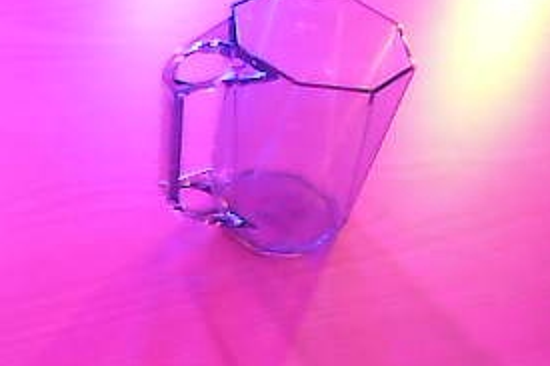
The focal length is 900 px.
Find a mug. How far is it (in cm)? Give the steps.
Position in the image: (283, 99)
Opposite edges: (170, 62), (375, 156)
Apparent size = √((375 - 170)² + (156 - 62)²) = 226 px
True size ≈ 9.7 cm
Depth = focal length × true size / apparent size = 900 × 9.7 / 226 = 38.6 cm
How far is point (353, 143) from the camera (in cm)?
37.6
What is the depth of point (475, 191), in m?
0.491
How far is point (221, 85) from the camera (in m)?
0.358
